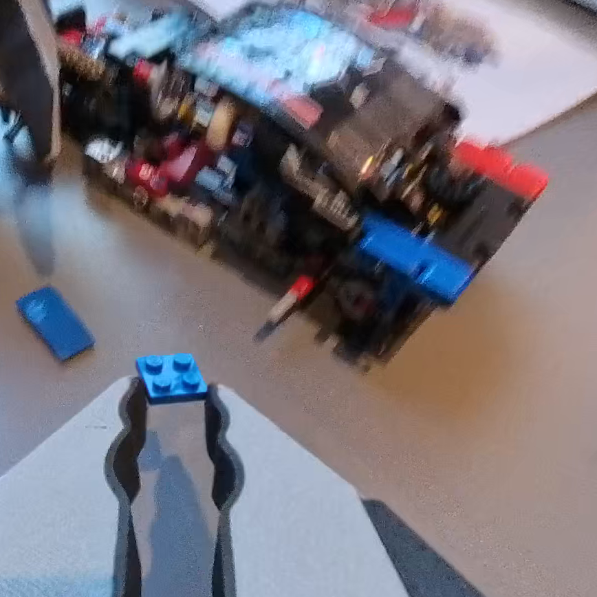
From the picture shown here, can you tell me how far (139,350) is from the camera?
0.713 ft

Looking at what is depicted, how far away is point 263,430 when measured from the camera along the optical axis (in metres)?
0.112

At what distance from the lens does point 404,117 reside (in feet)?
0.809

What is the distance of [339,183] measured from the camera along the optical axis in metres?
0.215

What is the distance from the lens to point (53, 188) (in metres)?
0.268

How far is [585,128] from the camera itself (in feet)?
1.330

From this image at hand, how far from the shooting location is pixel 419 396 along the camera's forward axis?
23.6 cm
